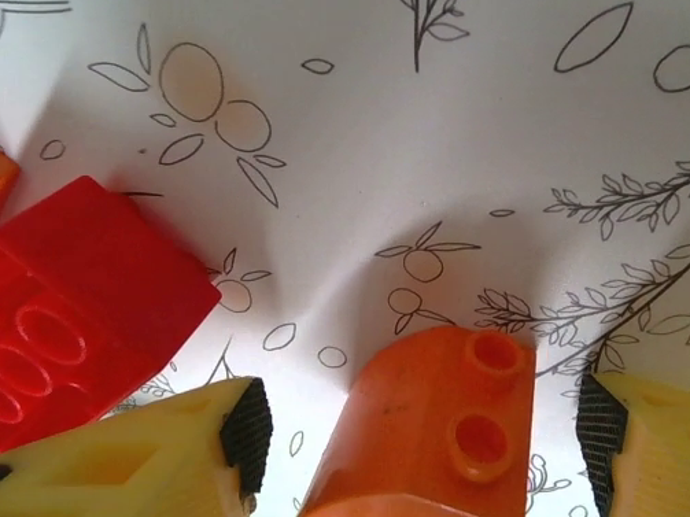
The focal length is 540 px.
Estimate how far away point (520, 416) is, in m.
0.09
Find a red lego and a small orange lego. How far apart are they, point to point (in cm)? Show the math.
Red lego: at (89, 299), depth ≈ 8.2 cm
Small orange lego: at (431, 436), depth ≈ 8.3 cm
Offset across the image ≈ 5.7 cm
Depth offset = 8.3 − 8.2 = 0.1 cm
Straight-line distance = √(offset across the image² + depth offset²) = √(5.7² + 0.1²) = 5.7 cm
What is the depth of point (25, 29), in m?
0.08
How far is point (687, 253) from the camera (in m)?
0.08
